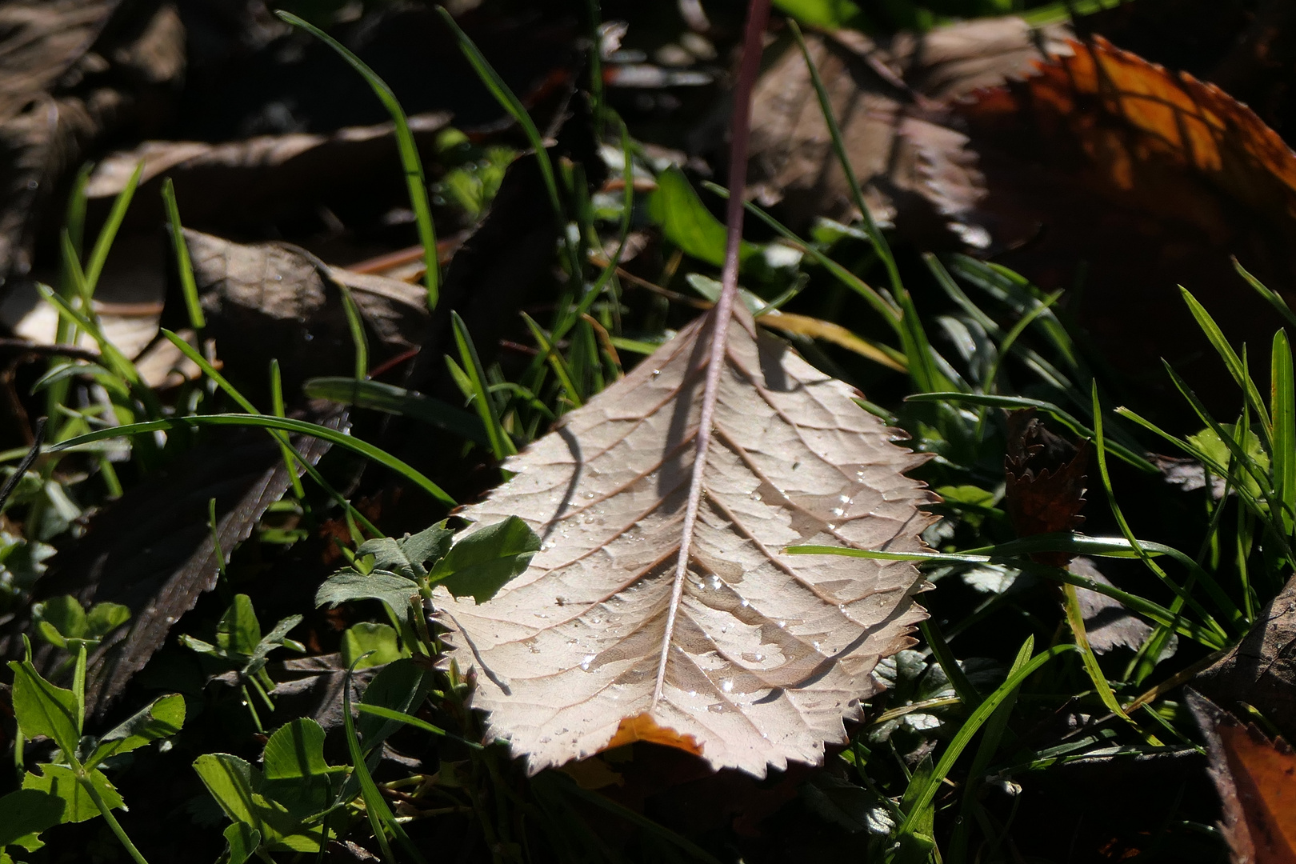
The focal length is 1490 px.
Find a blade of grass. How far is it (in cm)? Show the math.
Position in the image: (1057, 574)
Edge pixels: (788, 547), (1227, 636)
Size in pixels = √((1227 - 788)² + (636 - 547)²) = 448 px
Actual size ≈ 5.8 cm
Distance from the camera = focal length · actual size / size in pixels = 1490 · 5.8 / 448 = 19.3 cm
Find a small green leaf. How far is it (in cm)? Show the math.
Position in the image: (253, 803)
Edge pixels: (198, 757), (317, 851)
Size in pixels = √((317 - 198)² + (851 - 757)²) = 152 px
Actual size ≈ 1.8 cm
Distance from the camera = focal length · actual size / size in pixels = 1490 · 1.8 / 152 = 17.6 cm
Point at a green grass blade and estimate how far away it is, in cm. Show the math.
Position in the image: (273, 425)
Edge pixels: (50, 449), (455, 503)
Size in pixels = √((455 - 50)² + (503 - 449)²) = 409 px
Actual size ≈ 5.8 cm
Distance from the camera = focal length · actual size / size in pixels = 1490 · 5.8 / 409 = 21.1 cm
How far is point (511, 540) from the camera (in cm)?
19.1
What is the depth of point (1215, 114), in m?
0.23
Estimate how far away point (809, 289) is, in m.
0.28
